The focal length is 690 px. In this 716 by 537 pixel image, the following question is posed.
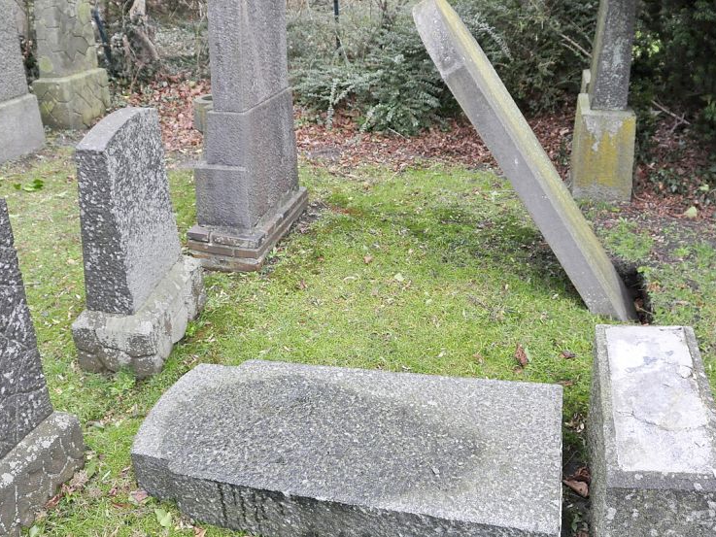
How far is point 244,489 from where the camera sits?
280 centimetres

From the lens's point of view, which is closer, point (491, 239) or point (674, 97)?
point (491, 239)

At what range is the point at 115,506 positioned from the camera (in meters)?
3.12

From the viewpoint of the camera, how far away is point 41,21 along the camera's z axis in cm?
827

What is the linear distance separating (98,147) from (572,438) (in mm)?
2757

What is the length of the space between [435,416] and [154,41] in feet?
30.2

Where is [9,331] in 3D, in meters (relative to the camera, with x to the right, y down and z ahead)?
(-1.40, 0.25, 2.82)

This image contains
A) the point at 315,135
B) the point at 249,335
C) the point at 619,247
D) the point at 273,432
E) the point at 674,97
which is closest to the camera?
the point at 273,432

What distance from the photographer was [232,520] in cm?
294

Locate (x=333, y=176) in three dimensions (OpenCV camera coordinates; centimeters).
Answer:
(-25, -97, 727)

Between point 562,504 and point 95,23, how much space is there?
31.6 ft

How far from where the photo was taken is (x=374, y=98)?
9044 mm

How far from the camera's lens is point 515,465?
2.76 meters

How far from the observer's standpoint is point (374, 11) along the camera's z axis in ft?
33.6

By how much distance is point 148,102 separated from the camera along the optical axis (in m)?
9.75

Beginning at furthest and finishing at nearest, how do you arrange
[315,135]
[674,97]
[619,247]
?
[315,135], [674,97], [619,247]

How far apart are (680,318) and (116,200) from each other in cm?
336

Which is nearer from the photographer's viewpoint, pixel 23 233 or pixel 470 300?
pixel 470 300

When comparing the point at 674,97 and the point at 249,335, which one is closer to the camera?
the point at 249,335

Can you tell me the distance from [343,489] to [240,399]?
2.58 ft

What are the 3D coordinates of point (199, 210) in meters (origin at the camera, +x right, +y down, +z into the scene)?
(-1.19, -0.44, 5.23)

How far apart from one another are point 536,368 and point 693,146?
13.4 ft

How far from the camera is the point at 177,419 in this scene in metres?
3.17
